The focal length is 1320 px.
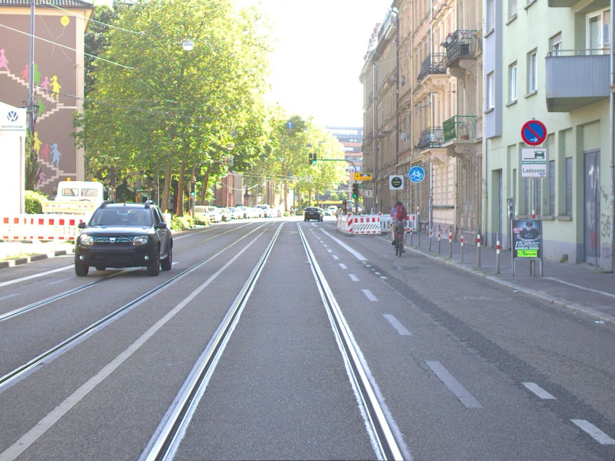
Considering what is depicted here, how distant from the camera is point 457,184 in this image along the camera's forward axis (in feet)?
204

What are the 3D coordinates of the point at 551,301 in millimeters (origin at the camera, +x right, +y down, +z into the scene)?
(4225, 1216, 22807)

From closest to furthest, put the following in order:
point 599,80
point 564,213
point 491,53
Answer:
point 599,80
point 564,213
point 491,53

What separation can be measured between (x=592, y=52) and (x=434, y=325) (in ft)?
60.8

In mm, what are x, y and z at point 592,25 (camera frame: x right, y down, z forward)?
(7339, -5240, 33951)

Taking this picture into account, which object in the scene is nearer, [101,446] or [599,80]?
[101,446]

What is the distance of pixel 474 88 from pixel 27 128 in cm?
1929

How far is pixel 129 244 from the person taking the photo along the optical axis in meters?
28.3

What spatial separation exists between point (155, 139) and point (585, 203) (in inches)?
1815

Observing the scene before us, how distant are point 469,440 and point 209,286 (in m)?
15.7

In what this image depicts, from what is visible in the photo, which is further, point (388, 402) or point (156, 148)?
point (156, 148)

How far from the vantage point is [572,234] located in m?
35.6

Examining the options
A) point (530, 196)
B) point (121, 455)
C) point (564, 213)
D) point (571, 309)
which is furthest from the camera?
point (530, 196)

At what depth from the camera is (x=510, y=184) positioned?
48027mm

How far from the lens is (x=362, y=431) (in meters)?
9.01

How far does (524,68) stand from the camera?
44364mm

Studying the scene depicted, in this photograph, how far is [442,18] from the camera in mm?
69220

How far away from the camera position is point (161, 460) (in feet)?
25.8

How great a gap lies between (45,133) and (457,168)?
21326 mm

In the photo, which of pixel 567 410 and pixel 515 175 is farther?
pixel 515 175

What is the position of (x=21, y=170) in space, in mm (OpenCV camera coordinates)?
(-12916, -2679, 59424)

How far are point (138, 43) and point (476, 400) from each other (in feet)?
233

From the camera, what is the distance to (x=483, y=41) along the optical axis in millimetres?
53193
